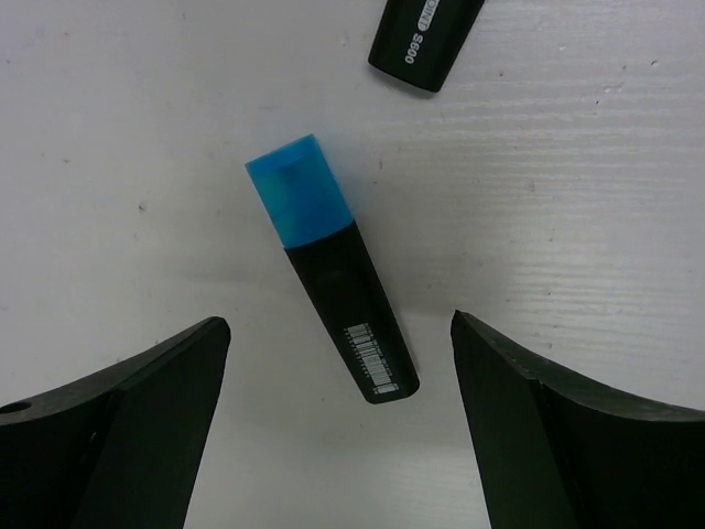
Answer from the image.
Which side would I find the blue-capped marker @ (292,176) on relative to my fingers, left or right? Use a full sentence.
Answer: The side of the gripper that the blue-capped marker is on is the left.
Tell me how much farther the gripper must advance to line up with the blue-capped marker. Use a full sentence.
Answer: Along the tool axis, the blue-capped marker sits beyond the tool tip by 3.2 centimeters.
